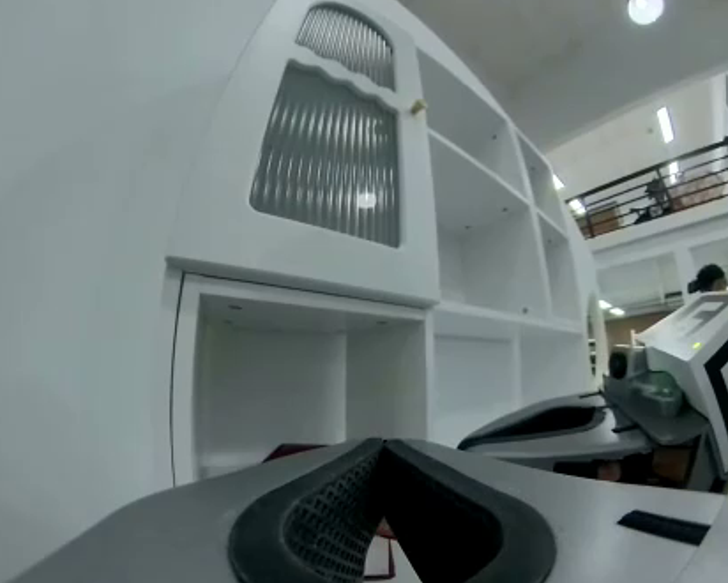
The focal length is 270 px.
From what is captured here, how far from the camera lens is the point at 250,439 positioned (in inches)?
15.19

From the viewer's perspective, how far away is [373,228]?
12.02 inches

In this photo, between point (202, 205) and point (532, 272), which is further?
point (532, 272)

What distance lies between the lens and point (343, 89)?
0.335 meters

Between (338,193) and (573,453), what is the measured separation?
0.302 meters

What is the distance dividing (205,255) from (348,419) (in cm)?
38.5

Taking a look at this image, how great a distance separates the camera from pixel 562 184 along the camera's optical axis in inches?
176.39

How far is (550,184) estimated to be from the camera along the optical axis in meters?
0.805

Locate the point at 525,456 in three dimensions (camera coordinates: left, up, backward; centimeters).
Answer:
(-8.2, -8.4, -10.8)

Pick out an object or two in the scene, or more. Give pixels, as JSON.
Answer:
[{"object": "book", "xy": [285, 453]}]

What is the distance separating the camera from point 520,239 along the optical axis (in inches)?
24.60

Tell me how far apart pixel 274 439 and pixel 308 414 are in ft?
0.239

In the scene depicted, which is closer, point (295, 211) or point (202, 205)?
point (202, 205)

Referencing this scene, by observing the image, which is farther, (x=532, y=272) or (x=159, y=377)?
(x=532, y=272)

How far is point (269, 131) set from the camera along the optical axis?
26.2cm

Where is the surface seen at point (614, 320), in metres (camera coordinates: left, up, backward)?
(-5.292, -0.542, -4.343)

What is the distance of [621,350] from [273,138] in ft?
1.183

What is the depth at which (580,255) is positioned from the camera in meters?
1.499
